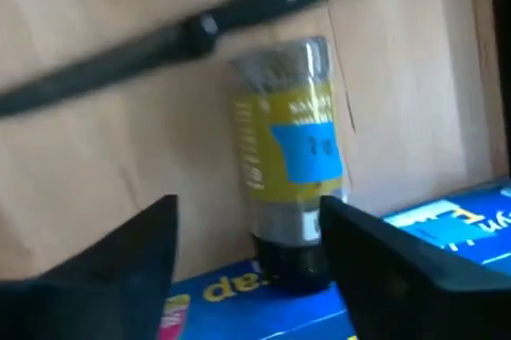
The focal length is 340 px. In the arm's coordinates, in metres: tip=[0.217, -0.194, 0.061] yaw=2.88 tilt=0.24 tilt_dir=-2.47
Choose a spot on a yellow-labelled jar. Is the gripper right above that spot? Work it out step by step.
Yellow-labelled jar: pixel (285, 139)
Where the gripper would land: (219, 164)
Offset right in the picture ≈ 0.022 m
Offset up in the picture ≈ 0.017 m
Picture right, in the arm's axes = (cos(yaw), sin(yaw)) = (cos(2.88), sin(2.88)) = (-0.966, 0.259)
Picture up, in the arm's axes = (-sin(yaw), cos(yaw)) = (-0.259, -0.966)
Move = offset right · picture right + offset up · picture up = 0.022 · (-0.966, 0.259) + 0.017 · (-0.259, -0.966) = (-0.026, -0.011) m
New position = tip + move = (0.217, -0.194) + (-0.026, -0.011) = (0.191, -0.205) m
Length of the move = √((-0.026)² + (-0.011)²) = 0.028 m
Lined up (within 0.02 m)? 0.028 ≥ 0.02, so no
